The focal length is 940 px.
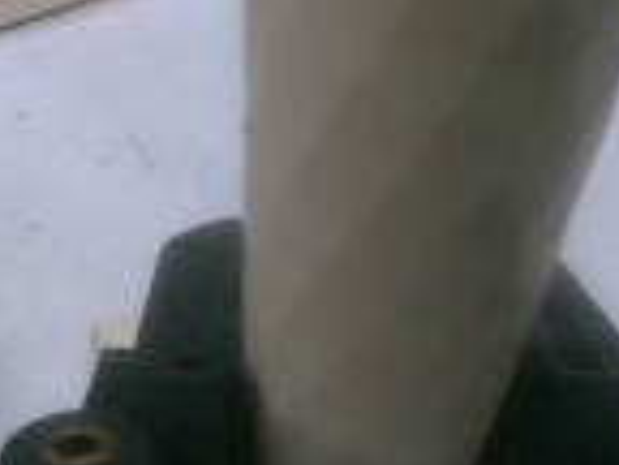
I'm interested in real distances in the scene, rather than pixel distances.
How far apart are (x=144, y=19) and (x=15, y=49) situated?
5.3 cm

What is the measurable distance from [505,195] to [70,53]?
334 millimetres

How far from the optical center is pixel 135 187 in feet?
1.046

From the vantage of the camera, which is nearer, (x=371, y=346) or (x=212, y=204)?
(x=371, y=346)

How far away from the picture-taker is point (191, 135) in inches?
13.23

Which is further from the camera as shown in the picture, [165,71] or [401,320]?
[165,71]

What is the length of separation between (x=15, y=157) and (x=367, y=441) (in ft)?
0.915

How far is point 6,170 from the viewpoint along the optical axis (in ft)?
1.072

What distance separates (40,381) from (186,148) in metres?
0.103

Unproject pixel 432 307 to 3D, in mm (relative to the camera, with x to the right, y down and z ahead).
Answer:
(9, 6, 69)

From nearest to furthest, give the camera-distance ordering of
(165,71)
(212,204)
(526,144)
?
(526,144), (212,204), (165,71)

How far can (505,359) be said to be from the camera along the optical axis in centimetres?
7.8

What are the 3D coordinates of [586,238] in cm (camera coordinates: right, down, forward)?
(8.6, 0.2, 29.5)

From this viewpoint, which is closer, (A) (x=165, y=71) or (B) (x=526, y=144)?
(B) (x=526, y=144)

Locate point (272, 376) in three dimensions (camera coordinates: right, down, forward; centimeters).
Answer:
(-0.3, 1.2, 7.9)

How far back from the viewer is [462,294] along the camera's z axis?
69mm

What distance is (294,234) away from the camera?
0.068m

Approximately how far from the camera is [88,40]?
14.87 inches

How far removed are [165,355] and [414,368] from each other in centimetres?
2.2

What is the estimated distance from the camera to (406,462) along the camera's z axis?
8.1 cm

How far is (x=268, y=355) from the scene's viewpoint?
0.256 feet

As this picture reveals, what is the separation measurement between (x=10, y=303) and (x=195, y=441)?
223 mm

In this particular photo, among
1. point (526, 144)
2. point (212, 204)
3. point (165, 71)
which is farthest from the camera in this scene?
point (165, 71)
